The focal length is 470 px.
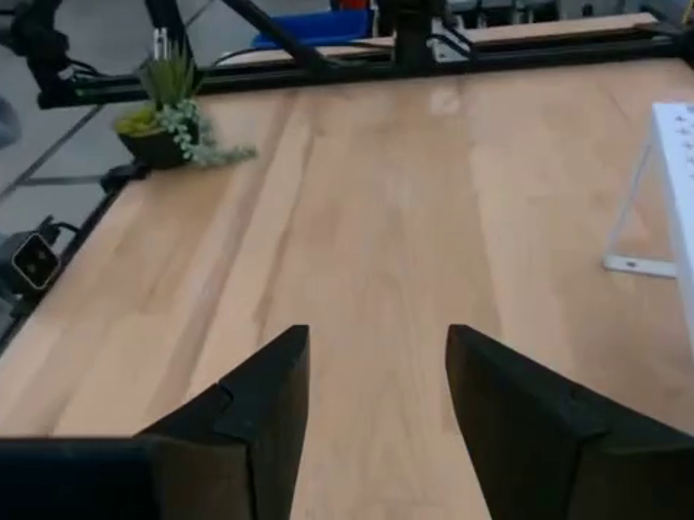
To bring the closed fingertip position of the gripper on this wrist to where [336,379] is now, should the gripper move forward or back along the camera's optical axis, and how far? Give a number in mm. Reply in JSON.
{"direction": "forward", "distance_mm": 244}

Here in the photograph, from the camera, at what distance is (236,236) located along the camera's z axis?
494 mm

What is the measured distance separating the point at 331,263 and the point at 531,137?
30.5cm

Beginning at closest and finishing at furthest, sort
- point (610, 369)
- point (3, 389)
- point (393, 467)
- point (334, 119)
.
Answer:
point (393, 467) → point (610, 369) → point (3, 389) → point (334, 119)

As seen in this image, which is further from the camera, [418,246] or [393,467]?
[418,246]

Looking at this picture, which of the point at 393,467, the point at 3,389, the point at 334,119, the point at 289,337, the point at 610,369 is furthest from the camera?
the point at 334,119

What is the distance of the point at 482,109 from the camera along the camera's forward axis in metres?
0.636

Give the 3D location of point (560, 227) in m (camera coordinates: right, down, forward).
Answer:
(0.201, -0.031, 0.448)

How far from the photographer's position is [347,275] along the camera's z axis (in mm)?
433

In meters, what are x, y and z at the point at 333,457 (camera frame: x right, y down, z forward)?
(-0.009, 0.132, 0.310)

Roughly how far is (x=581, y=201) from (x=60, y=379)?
19.99 inches

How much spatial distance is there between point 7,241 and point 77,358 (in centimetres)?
14.7

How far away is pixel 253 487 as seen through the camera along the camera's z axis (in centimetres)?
6.0

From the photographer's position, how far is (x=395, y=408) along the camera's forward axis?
33.1 cm

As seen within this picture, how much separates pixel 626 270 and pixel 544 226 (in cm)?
8.2

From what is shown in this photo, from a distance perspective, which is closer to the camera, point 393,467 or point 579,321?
point 393,467

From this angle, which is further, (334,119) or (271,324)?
(334,119)

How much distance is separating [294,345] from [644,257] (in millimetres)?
412

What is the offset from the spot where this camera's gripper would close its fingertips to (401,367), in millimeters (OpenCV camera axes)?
(34, 62, 245)

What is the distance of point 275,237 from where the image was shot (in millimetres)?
485

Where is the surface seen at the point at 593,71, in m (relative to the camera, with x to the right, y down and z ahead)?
(0.351, -0.269, 0.677)

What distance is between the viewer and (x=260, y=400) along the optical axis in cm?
6.7

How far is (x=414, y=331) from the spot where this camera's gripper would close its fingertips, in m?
0.275

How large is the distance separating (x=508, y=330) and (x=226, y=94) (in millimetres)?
620

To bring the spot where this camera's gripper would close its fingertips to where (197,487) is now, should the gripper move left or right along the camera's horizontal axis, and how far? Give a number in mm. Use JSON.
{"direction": "left", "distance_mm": 20}

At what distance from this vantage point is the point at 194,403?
0.218 feet

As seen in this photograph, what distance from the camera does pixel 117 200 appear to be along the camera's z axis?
1.887 ft
